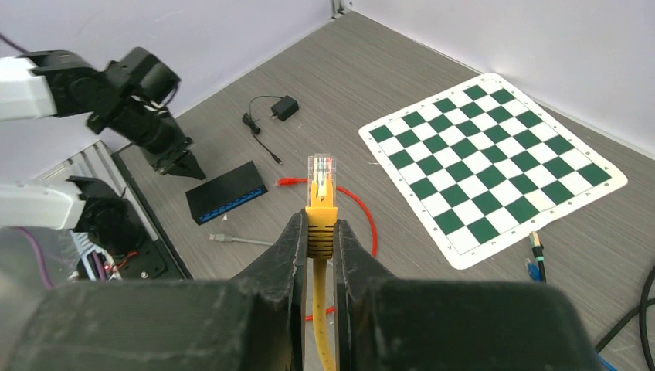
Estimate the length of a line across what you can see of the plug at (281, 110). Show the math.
Physical size ≈ 5.7 cm
Opposite edges: (274, 116), (295, 100)
Size in pixels = √((295 − 274)² + (116 − 100)²) = 26 px
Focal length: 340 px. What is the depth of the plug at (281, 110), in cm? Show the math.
Distance = focal length × physical size / size in pixels = 340 × 5.7 / 26 = 74.5 cm
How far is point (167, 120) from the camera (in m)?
0.56
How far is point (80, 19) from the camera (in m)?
0.62
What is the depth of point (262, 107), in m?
0.76
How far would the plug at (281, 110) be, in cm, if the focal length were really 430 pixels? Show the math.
Distance = focal length × physical size / size in pixels = 430 × 5.7 / 26 = 94.3 cm
